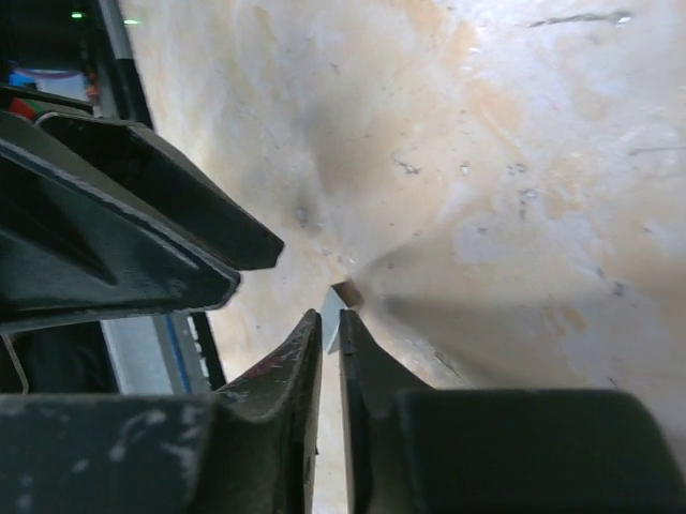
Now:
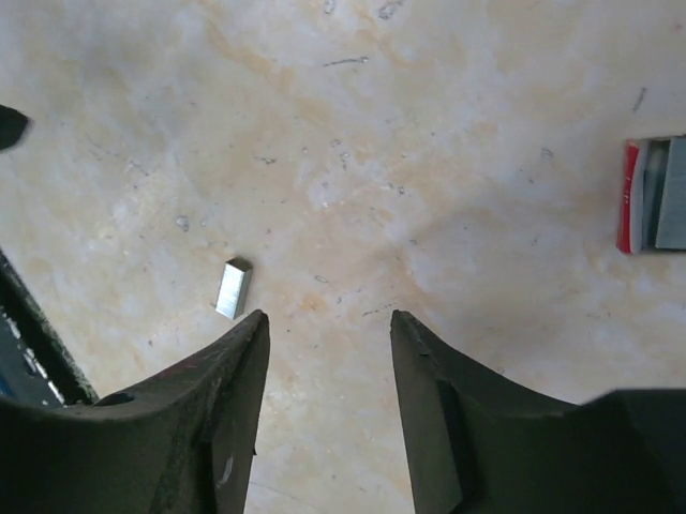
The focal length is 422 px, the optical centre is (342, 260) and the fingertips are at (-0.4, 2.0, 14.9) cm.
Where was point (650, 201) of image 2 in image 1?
out of view
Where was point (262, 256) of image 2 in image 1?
[376, 293]
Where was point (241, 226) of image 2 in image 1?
[360, 246]
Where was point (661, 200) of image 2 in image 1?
out of view
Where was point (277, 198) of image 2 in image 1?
[410, 226]
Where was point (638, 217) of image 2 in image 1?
out of view
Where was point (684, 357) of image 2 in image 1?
out of view
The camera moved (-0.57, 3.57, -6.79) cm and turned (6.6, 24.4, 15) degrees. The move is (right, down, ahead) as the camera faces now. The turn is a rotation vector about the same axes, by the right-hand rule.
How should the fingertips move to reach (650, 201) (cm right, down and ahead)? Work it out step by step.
In image 1: out of view, so can't triangulate
Depth by eye ≈ 13.4 cm
Right of the camera = (x - centre x) × depth / focal length = (650 - 342) × 13.4 / 422 = 9.8 cm
Down from the camera = (y - centre y) × depth / focal length = (201 - 260) × 13.4 / 422 = -1.9 cm
Offset = (right, down, depth) - fingertips = (9.8, -1.9, 13.4) - (-0.4, 2.0, 14.9) = (10.2, -3.9, -1.5) cm
Between the fingers? no
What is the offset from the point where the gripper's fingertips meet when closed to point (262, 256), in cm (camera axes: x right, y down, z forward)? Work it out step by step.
In image 1: (376, 293)
Lens distortion: small
Without the rotation = (376, 293) rotated by (-6.6, -24.4, -15) degrees = (206, 360)
Disparity in y = 360 - 256 = 104 px
Pixels from centre = 360 - 260 = 100 px
Depth = (focal length × move down - pixels from centre × move ahead) / disparity = (422 × 3.57 - 100 × (-6.79)) / 104 = (1506.54 - (-679)) / 104 = 2185.54 / 104 = 21.0 cm
Right of the camera = (x - centre x) × depth / focal length = (262 - 342) × 21.0 / 422 = -4.0 cm
Down from the camera = (y - centre y) × depth / focal length = (256 - 260) × 21.0 / 422 = -0.2 cm
Offset = (right, down, depth) - fingertips = (-4.0, -0.2, 21.0) - (-0.4, 2.0, 14.9) = (-3.6, -2.2, 6.1) cm
Between the fingers? no
